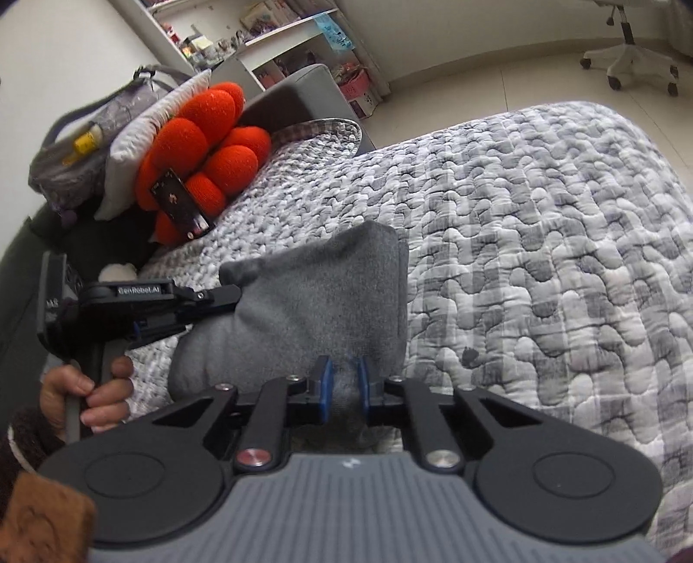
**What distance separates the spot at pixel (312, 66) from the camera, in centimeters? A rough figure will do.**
69cm

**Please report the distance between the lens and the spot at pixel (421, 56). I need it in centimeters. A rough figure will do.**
165cm

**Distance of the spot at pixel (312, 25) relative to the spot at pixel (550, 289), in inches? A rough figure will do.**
72in

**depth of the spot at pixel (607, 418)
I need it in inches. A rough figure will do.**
4in

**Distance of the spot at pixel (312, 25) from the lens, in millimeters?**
1287mm

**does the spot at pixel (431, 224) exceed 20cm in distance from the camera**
yes

